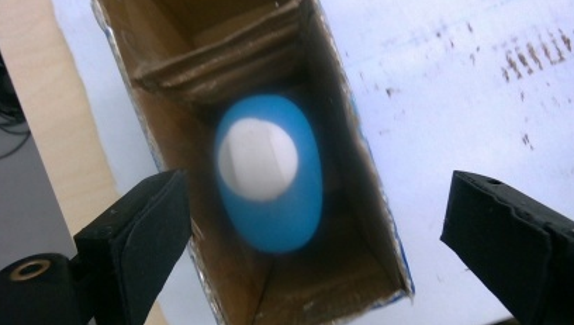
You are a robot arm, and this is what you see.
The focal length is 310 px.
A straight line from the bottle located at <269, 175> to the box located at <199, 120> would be 12.3cm long.
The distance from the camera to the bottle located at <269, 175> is 12.0cm.
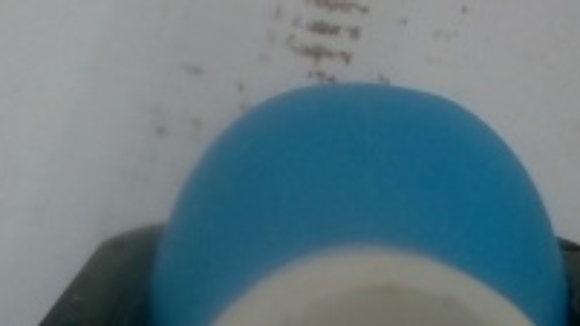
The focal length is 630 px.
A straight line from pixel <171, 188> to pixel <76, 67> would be 7.2cm long.
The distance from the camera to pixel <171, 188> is 28.8cm.
